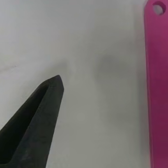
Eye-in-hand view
What distance is the point at x=35, y=128 from the camera at? Measure in millimeters. No need to be exact. Leave out the unit. 93
What depth would a depth sensor at the camera report for the loose pink bar @ x=161, y=91? Measure in millimeters. No need to be exact. Leave out the unit. 153
Give an estimate of the distance between the point at x=88, y=35 and the loose pink bar @ x=161, y=91. Measure in millimeters. No need to be exact. Leave out the unit. 59
how far between the point at x=124, y=7 and the point at x=164, y=2
Measure in millimeters. No need to be exact. Leave out the unit. 26
Can you tell how far the point at x=88, y=35 is from the camera? Measure in millimeters. No need to be exact. Leave out the unit. 166
how far is the point at x=102, y=152 from the point at x=66, y=146 in real life
Measure in millimeters. No need to be exact. Leave out the unit. 22
Would you say the point at x=164, y=2 sits under 300 mm away from the camera? yes
What is the Euclidean distance between the point at x=35, y=128 and the point at x=94, y=149? Measure in millimeters. No need to be exact. Leave out the unit. 74
